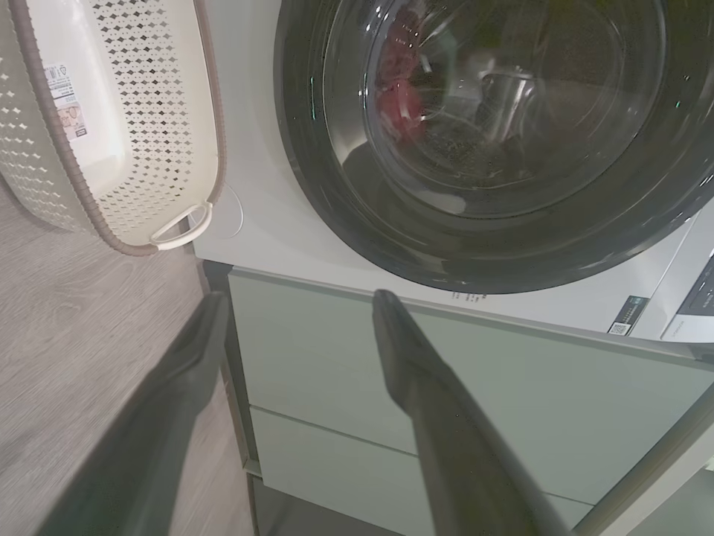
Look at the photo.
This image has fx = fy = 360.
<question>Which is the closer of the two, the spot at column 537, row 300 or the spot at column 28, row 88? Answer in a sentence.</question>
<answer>Depth-wise, of the spot at column 537, row 300 and the spot at column 28, row 88, the nearer is the spot at column 28, row 88.</answer>
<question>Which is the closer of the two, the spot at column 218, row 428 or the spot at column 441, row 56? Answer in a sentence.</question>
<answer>Depth-wise, of the spot at column 218, row 428 and the spot at column 441, row 56, the nearer is the spot at column 441, row 56.</answer>
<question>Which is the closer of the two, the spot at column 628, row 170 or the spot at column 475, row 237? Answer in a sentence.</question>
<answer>Depth-wise, of the spot at column 628, row 170 and the spot at column 475, row 237, the nearer is the spot at column 628, row 170.</answer>
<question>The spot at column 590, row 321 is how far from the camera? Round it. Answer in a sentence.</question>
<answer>Seen from the camera, the spot at column 590, row 321 lies at a depth of 56 centimeters.</answer>
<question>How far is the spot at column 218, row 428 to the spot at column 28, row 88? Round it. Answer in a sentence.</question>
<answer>The direct distance between the spot at column 218, row 428 and the spot at column 28, row 88 works out to 92 centimeters.</answer>
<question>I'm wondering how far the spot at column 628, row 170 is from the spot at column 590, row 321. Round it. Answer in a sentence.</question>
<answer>From the spot at column 590, row 321 to the spot at column 628, row 170 it is 23 centimeters.</answer>
